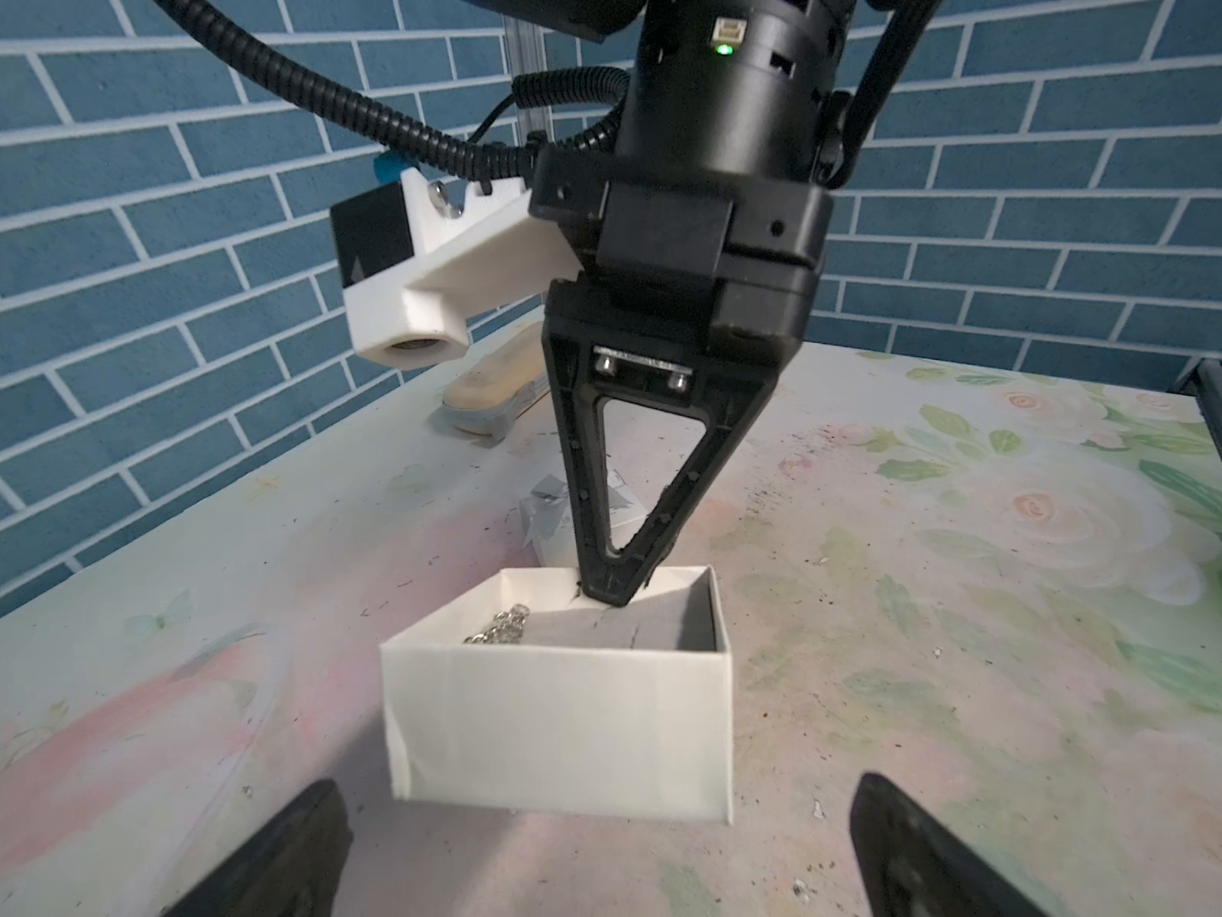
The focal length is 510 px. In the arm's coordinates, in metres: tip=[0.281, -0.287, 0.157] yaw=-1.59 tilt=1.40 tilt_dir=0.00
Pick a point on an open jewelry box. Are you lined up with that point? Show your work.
Open jewelry box: at (560, 713)
Going straight down, the gripper lands at: (597, 783)
Error right in the image ≈ -0.005 m
Error up in the image ≈ 0.006 m
Image right, in the arm's axes = (cos(yaw), sin(yaw)) = (cos(-1.59), sin(-1.59)) = (-0.019, -1.000)
Image up, in the arm's axes = (-sin(yaw), cos(yaw)) = (1.000, -0.019)
Move = error right · image right + error up · image up = -0.005 · (-0.019, -1.000) + 0.006 · (1.000, -0.019) = (0.006, 0.005) m
Target = tip + move = (0.281, -0.287) + (0.006, 0.005) = (0.287, -0.282) m
Distance to move = √(0.006² + 0.005²) = 0.008 m
Lined up (within 0.02 m)? 0.008 < 0.02, so yes
